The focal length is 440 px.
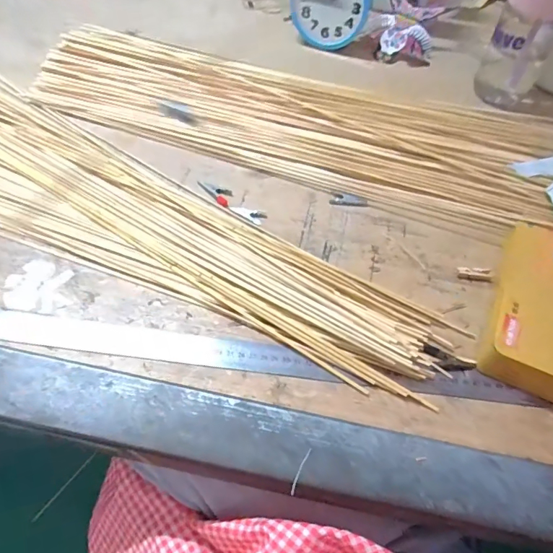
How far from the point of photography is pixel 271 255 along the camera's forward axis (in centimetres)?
44.3

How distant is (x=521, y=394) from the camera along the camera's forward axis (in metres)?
0.371

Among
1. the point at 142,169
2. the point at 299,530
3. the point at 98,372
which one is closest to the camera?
the point at 299,530

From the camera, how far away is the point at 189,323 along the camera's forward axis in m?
0.406

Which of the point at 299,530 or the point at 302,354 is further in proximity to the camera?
the point at 302,354

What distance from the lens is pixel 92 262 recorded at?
44.0cm

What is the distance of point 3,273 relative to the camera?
0.429 meters

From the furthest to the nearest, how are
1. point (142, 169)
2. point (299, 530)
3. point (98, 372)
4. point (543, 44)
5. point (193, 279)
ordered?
1. point (543, 44)
2. point (142, 169)
3. point (193, 279)
4. point (98, 372)
5. point (299, 530)

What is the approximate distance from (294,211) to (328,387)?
0.211 metres

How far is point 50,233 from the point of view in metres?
0.457

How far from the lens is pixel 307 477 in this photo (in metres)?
0.324

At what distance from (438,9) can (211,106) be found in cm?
41.0

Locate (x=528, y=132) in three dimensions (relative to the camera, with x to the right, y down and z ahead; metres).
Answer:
(0.314, -0.178, 0.547)

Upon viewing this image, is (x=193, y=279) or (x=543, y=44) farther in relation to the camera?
(x=543, y=44)

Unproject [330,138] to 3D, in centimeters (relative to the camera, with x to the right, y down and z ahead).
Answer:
(6.6, -16.7, 54.7)

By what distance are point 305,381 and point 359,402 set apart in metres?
0.049

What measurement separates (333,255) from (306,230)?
4.4 cm

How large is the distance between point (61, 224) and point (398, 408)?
0.374m

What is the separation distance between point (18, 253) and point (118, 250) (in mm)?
96

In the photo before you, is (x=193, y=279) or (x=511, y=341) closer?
(x=511, y=341)

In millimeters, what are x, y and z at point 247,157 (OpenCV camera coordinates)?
(-34, -142, 537)

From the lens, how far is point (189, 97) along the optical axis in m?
0.570

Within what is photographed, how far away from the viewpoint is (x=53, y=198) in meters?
0.482
